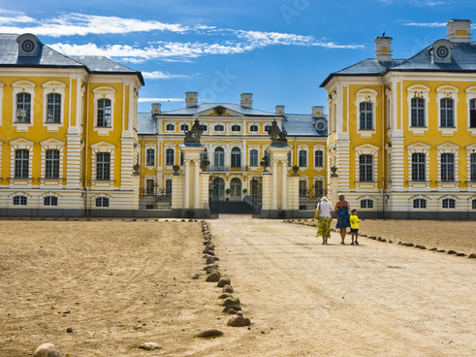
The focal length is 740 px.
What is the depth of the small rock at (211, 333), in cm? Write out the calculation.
Edges: (195, 336), (223, 333)
True size ≈ 29.7 cm
Size in the image = sqrt((223 - 195)^2 + (336 - 333)^2) = 28 px
Distance from the camera = focal length * true size / size in the image = 740 * 29.7 / 28 = 784.9 cm
